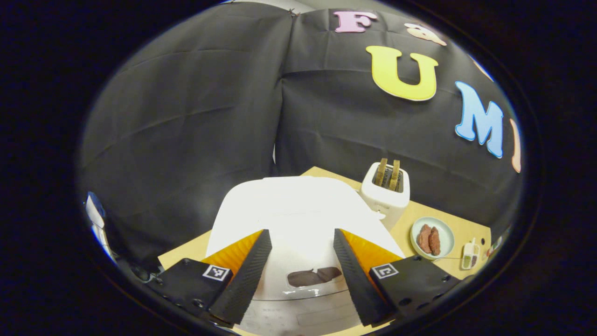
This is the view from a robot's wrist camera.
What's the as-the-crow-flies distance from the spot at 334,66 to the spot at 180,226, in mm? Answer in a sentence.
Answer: From the spot at 334,66 to the spot at 180,226 it is 1301 millimetres.
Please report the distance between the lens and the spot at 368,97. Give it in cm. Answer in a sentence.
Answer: The depth of the spot at 368,97 is 54.8 centimetres.
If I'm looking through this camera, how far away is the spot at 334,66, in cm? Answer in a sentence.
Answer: From the viewpoint of this photo, the spot at 334,66 is 56.6 centimetres away.
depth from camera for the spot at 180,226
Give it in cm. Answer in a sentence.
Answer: Relative to the camera, the spot at 180,226 sits at a depth of 60.4 centimetres.
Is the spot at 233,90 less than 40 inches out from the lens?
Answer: Yes.
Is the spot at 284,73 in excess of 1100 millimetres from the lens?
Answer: No.
